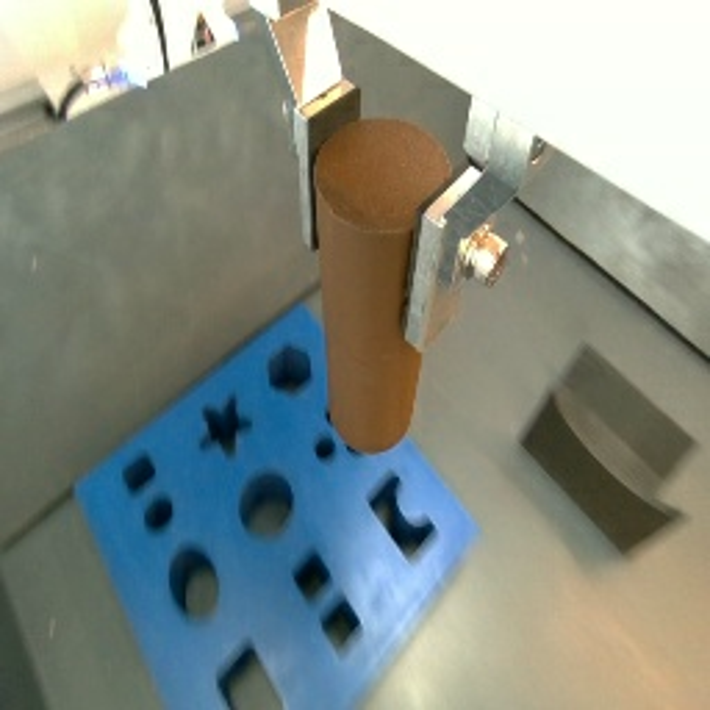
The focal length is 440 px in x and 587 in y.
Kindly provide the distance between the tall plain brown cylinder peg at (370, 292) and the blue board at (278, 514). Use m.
0.282

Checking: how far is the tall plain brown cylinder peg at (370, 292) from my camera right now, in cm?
13.4

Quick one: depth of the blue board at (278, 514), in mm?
381

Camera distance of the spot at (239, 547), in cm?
32.5

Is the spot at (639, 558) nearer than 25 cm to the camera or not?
No

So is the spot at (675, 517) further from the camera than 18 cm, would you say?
Yes

